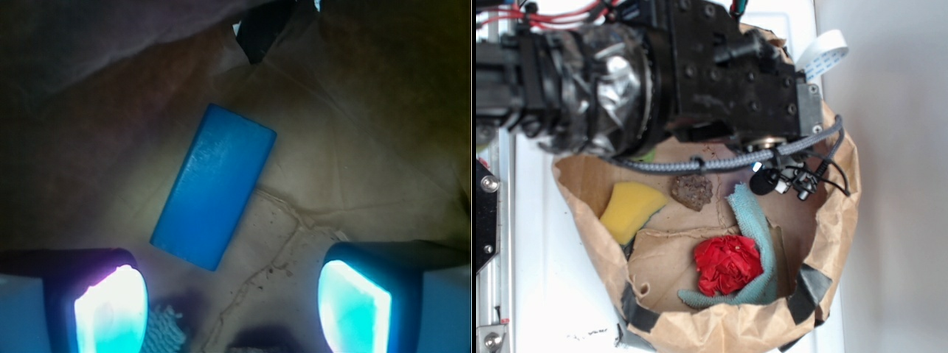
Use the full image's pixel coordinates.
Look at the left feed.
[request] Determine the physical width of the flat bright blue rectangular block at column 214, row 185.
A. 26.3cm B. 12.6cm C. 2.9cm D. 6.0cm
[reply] C
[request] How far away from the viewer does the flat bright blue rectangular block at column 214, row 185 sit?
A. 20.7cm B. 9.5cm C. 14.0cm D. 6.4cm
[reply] B
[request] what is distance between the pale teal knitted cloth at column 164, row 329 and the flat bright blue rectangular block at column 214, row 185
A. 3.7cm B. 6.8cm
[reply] B
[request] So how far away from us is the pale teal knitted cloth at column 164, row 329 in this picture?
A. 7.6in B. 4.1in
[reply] B
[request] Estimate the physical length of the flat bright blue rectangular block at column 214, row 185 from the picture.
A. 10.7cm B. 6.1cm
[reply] B
